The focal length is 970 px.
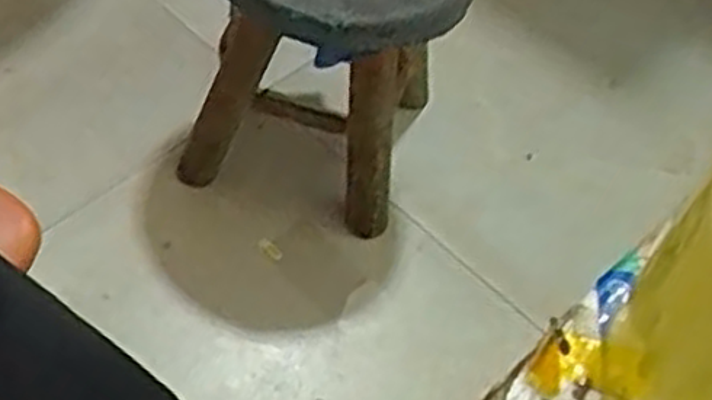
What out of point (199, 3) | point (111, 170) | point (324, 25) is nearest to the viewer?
point (324, 25)

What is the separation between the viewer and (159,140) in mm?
1138

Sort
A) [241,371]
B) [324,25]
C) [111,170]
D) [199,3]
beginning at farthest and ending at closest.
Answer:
[199,3], [111,170], [241,371], [324,25]

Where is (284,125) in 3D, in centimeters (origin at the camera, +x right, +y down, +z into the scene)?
(-8.2, -8.4, 109.6)

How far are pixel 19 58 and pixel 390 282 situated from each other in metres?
0.548

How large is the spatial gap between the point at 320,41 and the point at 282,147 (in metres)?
0.229

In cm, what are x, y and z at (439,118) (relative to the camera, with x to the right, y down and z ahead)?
(10.6, -10.5, 126.5)

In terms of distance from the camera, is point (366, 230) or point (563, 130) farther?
point (563, 130)

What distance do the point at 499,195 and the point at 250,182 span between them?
1.085ft

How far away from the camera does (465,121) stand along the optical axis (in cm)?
127.1

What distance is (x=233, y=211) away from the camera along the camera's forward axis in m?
1.087

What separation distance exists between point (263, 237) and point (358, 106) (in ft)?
0.618

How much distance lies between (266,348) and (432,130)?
398 millimetres

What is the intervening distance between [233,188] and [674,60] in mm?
655

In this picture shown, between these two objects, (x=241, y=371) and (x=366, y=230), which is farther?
(x=366, y=230)

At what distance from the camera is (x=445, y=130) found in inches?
49.74

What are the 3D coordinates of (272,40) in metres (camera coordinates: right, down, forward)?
(-0.079, -0.151, 0.912)

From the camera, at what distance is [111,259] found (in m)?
1.020

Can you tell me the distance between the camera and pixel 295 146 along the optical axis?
1101 millimetres

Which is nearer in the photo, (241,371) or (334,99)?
(241,371)

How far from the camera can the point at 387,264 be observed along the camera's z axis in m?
1.107

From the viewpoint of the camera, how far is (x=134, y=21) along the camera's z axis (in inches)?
48.84

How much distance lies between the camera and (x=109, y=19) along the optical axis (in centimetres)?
124.9
